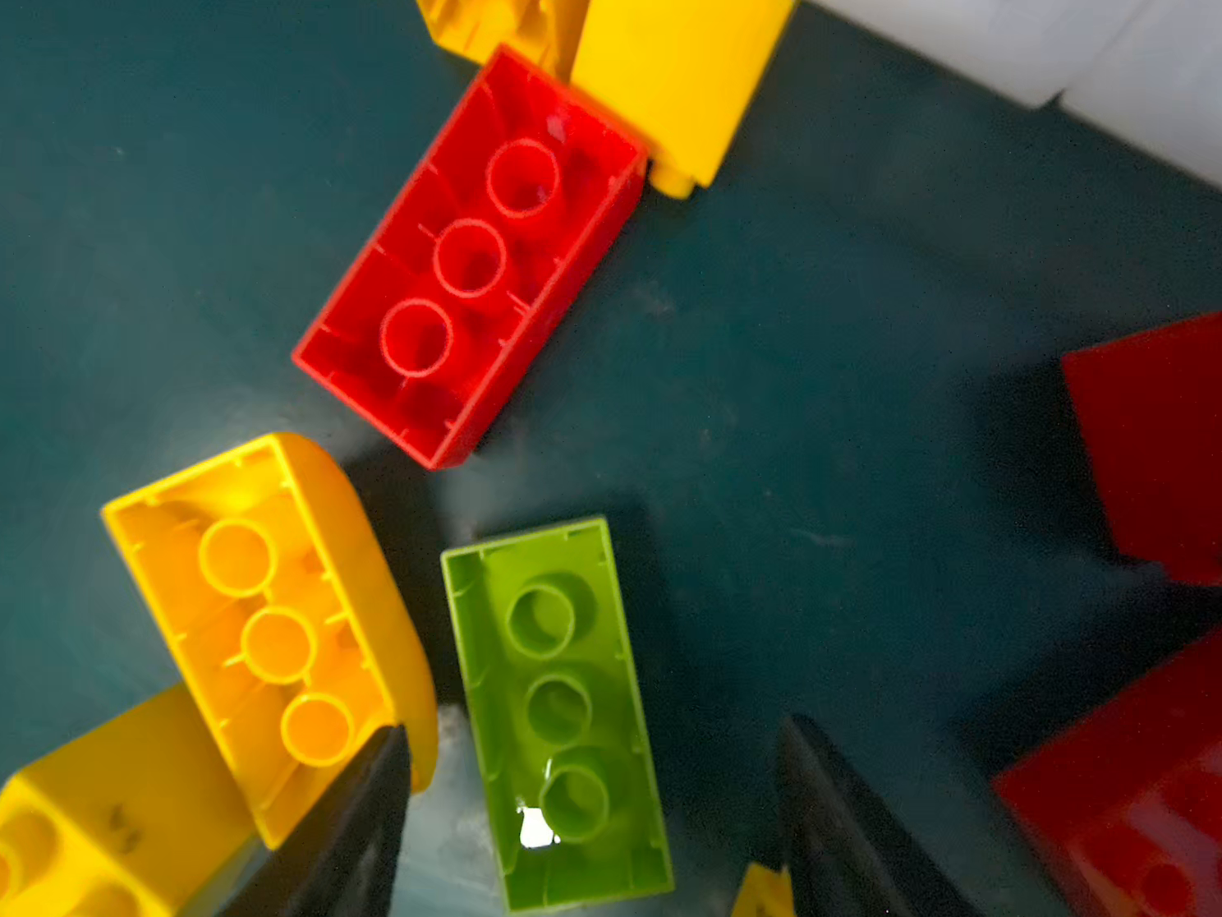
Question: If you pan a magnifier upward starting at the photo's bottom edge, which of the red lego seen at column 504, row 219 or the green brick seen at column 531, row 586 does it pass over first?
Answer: The green brick

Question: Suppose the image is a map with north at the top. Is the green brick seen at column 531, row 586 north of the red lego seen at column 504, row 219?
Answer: No

